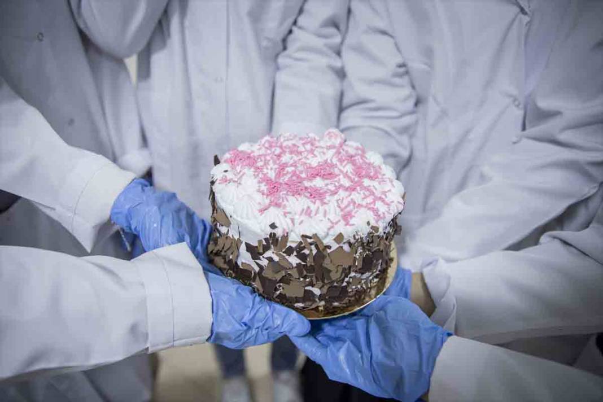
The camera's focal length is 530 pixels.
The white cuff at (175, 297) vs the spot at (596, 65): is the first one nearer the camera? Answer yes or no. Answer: yes
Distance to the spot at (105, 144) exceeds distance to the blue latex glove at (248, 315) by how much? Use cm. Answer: 19.5 cm
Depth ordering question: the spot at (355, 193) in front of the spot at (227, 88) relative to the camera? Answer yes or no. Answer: yes
